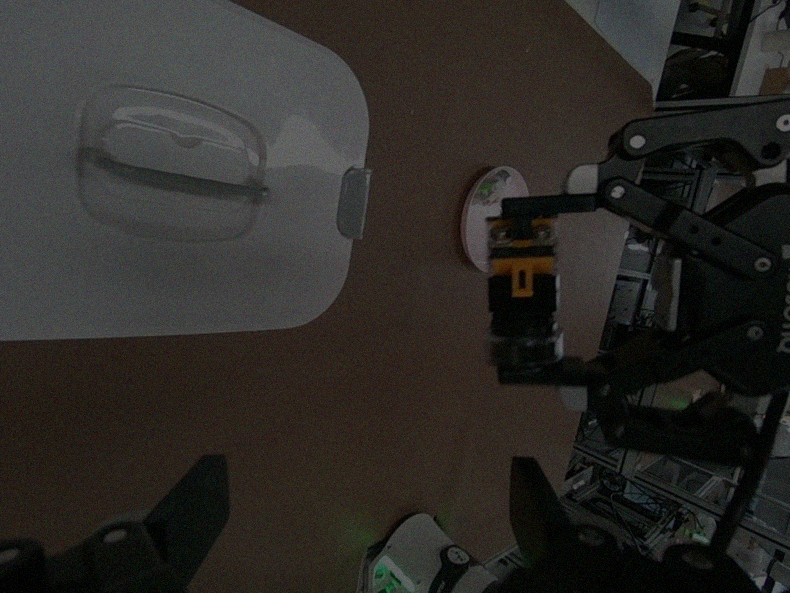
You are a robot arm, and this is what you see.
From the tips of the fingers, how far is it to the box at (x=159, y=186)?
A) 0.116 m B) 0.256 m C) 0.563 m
B) 0.256 m
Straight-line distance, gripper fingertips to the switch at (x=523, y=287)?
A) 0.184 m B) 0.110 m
B) 0.110 m
